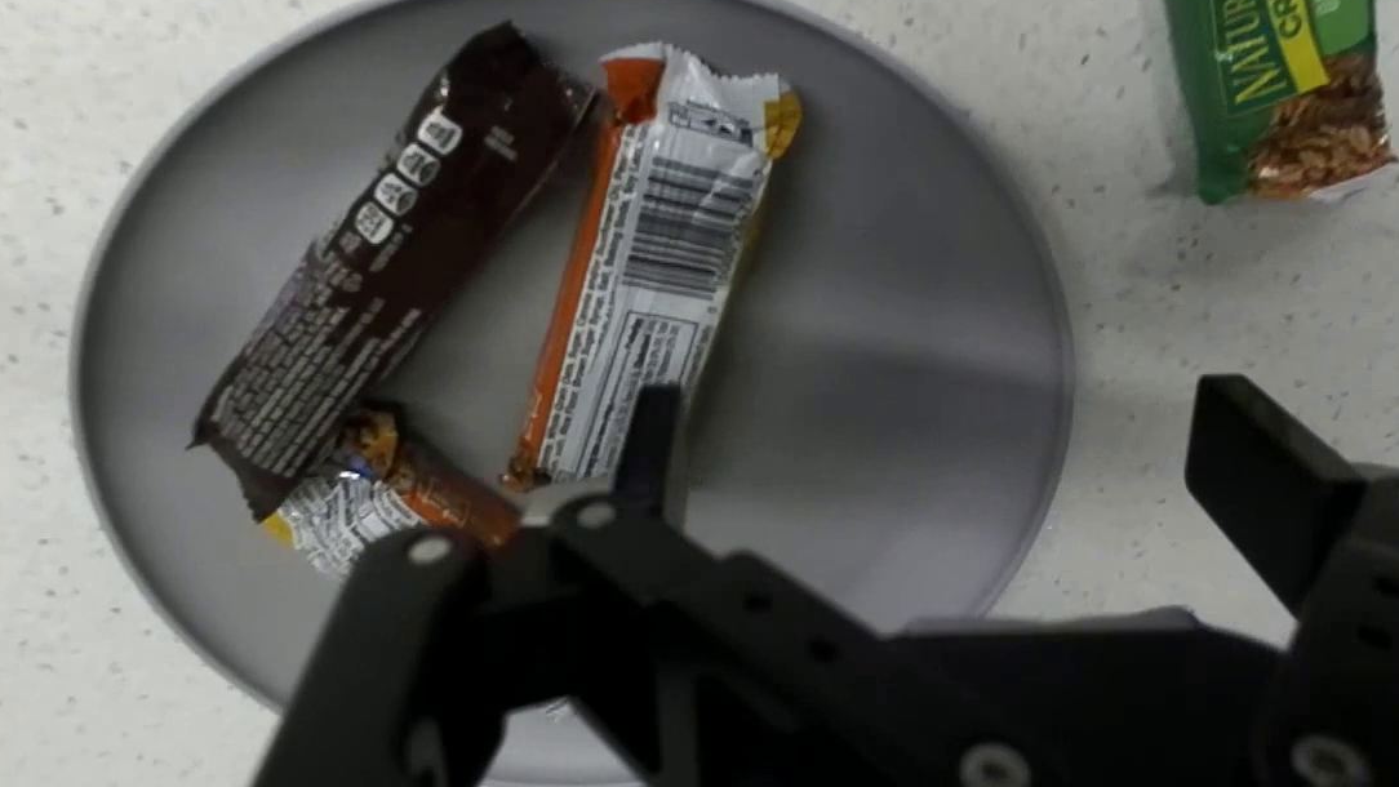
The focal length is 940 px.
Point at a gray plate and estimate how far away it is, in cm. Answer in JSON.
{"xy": [895, 234], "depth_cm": 25.0}
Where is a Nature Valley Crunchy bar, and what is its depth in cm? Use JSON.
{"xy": [1282, 1], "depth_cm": 21.6}
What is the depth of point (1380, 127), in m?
0.241
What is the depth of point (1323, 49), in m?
0.222
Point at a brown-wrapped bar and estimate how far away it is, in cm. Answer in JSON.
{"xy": [392, 258], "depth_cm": 20.9}
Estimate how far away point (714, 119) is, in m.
0.216
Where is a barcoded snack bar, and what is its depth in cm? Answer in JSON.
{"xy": [662, 258], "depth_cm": 22.0}
